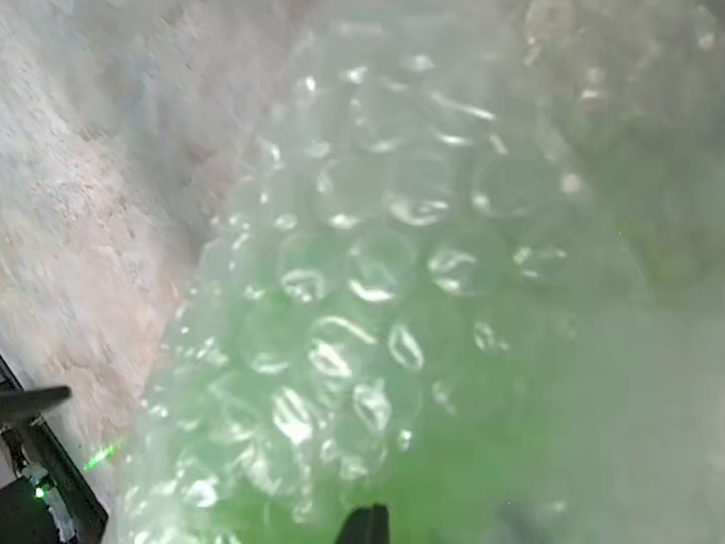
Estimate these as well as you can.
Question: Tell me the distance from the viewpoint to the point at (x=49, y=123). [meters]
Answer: 0.32 m

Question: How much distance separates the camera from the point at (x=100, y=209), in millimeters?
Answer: 308 mm

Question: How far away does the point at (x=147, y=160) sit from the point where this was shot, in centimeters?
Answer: 26 cm

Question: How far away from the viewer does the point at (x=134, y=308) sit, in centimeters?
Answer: 32 cm

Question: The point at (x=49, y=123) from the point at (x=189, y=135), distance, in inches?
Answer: 5 in

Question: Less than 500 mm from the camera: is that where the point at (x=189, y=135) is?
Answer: yes

